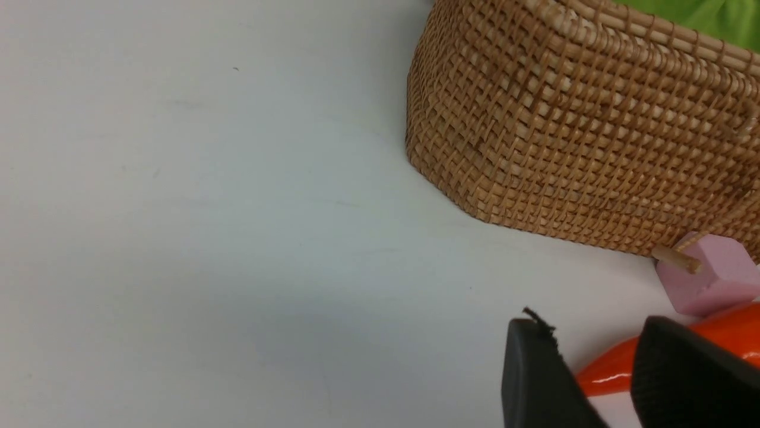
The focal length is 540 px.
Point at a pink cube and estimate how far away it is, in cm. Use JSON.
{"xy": [705, 292], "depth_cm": 29.5}
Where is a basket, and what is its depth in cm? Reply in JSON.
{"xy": [582, 104], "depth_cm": 25.6}
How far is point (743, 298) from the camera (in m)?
0.30
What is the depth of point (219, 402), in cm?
19.9
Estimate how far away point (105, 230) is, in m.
0.24
